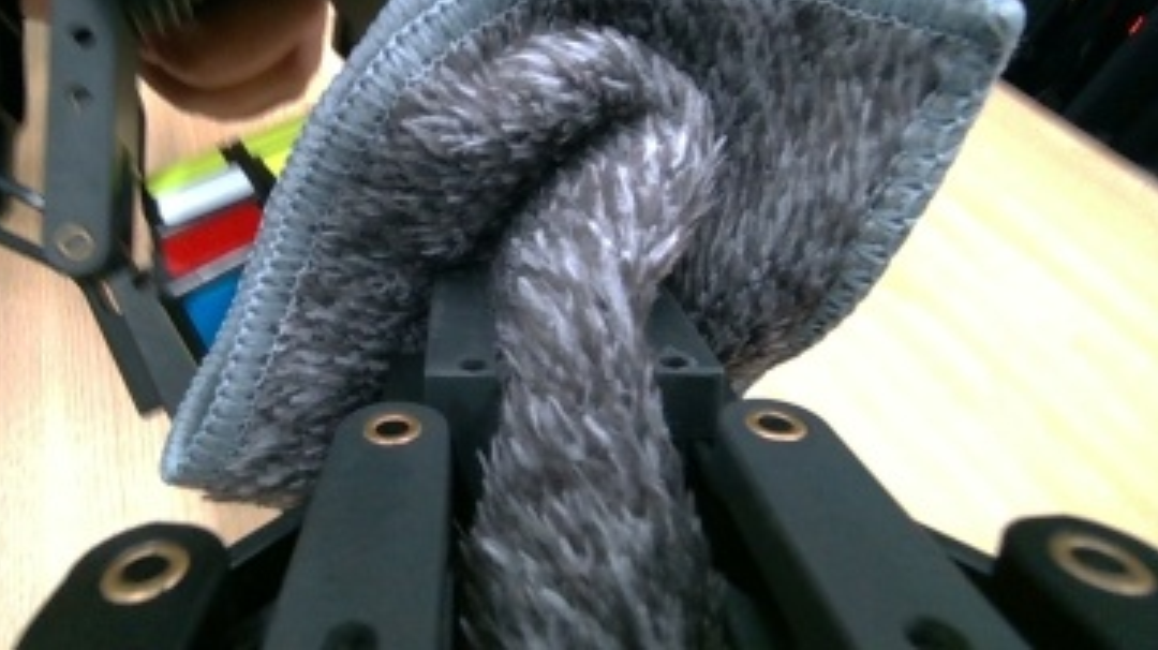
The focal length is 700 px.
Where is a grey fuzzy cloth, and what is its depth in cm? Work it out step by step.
Pixel: (641, 107)
Edges: (317, 111), (802, 350)
Size in pixels = sqrt((802 - 317)**2 + (350 - 111)**2) = 541 px
Real size ~ 6.7 cm
Depth = focal length * real size / size in pixels = 700 * 6.7 / 541 = 8.7 cm
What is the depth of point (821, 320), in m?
0.087
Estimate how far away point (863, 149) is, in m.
0.076
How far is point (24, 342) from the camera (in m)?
0.223
